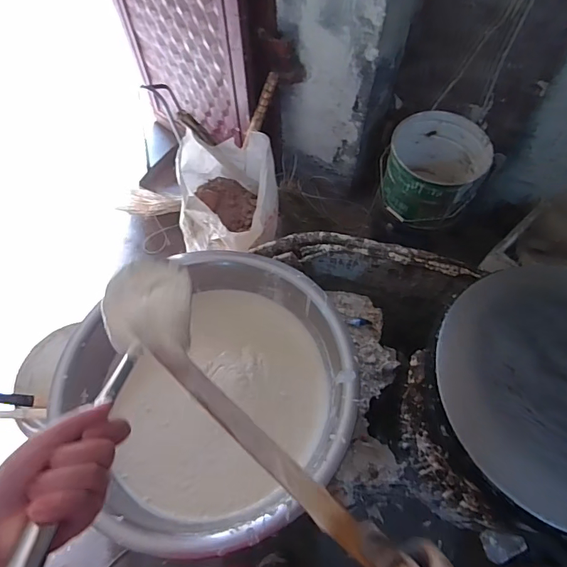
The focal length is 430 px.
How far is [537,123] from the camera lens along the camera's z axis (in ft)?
4.491

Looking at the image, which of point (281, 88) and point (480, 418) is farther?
point (281, 88)

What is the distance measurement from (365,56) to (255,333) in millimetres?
983

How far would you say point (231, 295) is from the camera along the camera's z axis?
35.73 inches

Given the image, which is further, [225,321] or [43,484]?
[225,321]

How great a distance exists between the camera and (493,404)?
0.602 metres

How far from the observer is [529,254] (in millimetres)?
1532

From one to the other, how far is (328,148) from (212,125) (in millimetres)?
508

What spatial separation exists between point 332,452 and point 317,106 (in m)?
1.307

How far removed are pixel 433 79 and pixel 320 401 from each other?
1.253 metres

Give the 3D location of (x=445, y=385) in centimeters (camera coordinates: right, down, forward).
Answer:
(23.5, 14.7, 62.3)

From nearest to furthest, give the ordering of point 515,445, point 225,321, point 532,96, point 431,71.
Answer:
point 515,445
point 225,321
point 532,96
point 431,71

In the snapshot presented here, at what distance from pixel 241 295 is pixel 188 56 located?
1.165 meters

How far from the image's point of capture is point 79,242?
251.4 centimetres

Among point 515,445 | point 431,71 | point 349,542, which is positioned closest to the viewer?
point 349,542

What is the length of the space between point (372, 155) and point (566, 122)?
0.679 m

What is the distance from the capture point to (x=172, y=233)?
72.87 inches

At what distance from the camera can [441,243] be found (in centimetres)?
181.4

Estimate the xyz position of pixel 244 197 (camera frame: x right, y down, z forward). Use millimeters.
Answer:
(-128, -285, 1399)

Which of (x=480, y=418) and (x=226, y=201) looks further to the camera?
(x=226, y=201)

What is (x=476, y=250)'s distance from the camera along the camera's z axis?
5.861 feet

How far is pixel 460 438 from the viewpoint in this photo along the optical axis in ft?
1.939

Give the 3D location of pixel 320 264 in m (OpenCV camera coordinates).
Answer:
(0.093, -0.048, 1.075)
